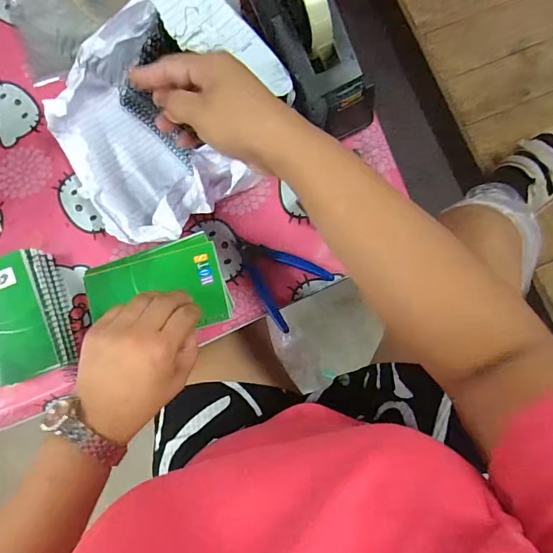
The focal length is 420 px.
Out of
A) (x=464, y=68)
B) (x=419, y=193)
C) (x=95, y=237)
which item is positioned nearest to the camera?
(x=95, y=237)

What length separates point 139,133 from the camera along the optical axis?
19.58 inches

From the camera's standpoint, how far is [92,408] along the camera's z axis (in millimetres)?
318

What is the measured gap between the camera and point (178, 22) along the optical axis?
17.11 inches

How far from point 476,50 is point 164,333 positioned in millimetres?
872

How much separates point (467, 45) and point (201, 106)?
30.88 inches

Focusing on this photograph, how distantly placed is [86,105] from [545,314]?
865 mm

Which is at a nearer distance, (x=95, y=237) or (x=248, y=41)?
(x=248, y=41)

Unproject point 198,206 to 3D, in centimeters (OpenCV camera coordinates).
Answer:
(-8.3, -7.5, 44.5)

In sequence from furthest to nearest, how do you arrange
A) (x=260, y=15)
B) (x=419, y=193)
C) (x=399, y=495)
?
(x=419, y=193) > (x=260, y=15) > (x=399, y=495)

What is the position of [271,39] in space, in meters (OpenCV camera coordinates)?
(-0.006, -0.250, 0.438)

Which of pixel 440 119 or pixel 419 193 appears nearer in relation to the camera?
pixel 440 119

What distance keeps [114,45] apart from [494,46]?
0.761 meters

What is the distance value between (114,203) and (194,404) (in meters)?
0.263

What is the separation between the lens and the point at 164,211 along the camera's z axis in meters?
0.441

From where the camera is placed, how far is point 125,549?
0.709 ft

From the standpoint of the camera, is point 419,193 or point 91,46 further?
point 419,193

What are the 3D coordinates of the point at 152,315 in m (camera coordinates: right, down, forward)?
(-0.102, 0.032, 0.343)

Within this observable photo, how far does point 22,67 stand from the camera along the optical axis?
51.3 centimetres

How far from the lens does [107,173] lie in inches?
19.32

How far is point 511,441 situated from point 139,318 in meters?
0.272

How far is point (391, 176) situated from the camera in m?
0.504

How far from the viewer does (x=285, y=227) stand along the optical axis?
19.46 inches
